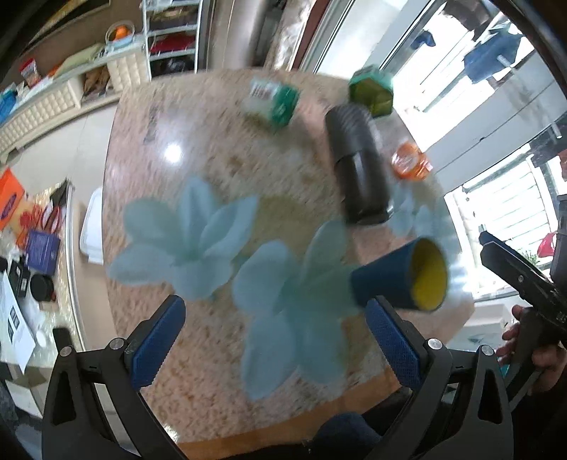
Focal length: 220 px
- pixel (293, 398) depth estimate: 8.3 inches.
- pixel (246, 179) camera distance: 10.9 inches.
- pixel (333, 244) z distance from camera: 11.1 inches.
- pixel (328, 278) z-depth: 10.5 inches.
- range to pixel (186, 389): 7.3 inches.
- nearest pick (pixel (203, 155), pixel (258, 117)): Pixel (203, 155).
